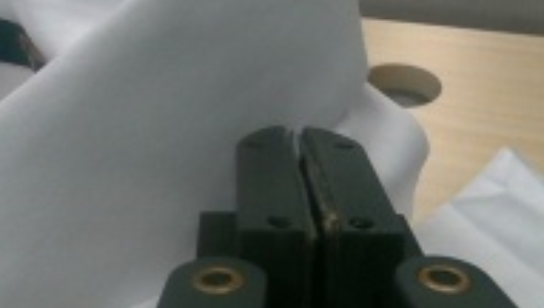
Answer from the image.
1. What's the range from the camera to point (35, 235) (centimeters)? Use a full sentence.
Point (35, 235) sits 9.2 cm from the camera.
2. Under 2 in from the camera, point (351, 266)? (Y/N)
N
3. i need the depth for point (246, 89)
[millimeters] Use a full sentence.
Point (246, 89) has a depth from the camera of 116 mm.
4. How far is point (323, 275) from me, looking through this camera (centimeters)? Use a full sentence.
The camera is separated from point (323, 275) by 7.9 cm.
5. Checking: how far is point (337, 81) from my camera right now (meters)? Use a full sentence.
Seen from the camera, point (337, 81) lies at a depth of 0.140 m.
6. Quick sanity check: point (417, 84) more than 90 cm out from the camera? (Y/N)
N
